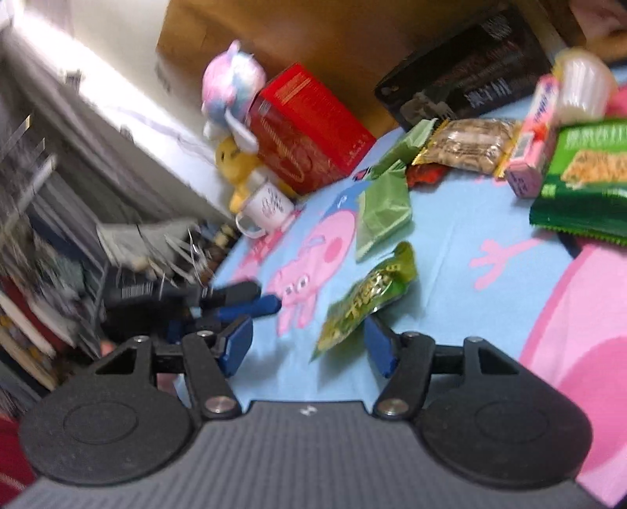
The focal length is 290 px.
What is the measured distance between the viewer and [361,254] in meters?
0.24

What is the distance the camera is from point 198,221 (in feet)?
2.94

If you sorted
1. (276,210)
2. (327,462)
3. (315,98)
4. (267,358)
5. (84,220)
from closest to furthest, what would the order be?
(327,462) < (267,358) < (315,98) < (276,210) < (84,220)

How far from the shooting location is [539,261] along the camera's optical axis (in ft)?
0.35

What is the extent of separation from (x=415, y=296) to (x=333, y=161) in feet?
1.05

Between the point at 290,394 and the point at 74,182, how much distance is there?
199.9cm

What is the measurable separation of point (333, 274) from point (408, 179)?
0.11 m

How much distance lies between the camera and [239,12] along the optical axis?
14.40 inches

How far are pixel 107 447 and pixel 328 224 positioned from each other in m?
0.34

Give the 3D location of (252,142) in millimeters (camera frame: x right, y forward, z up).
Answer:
(-97, 459, 183)

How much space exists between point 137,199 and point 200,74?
79.7 centimetres

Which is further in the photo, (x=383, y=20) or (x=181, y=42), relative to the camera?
(x=181, y=42)

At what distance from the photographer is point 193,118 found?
2.377 ft

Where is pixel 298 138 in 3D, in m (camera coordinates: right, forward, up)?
(-0.018, 0.434, 0.179)

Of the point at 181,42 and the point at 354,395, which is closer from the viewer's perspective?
the point at 354,395

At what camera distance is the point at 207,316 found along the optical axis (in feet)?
0.71

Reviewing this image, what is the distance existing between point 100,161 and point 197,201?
62.9 centimetres

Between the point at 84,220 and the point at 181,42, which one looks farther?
the point at 84,220

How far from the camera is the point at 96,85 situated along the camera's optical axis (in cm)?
64.5

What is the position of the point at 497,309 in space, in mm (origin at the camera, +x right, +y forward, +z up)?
(88, 114, -27)

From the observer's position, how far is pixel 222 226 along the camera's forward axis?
876mm

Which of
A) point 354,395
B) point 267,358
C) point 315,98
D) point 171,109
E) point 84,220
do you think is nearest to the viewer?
point 354,395

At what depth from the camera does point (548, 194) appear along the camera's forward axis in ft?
0.33
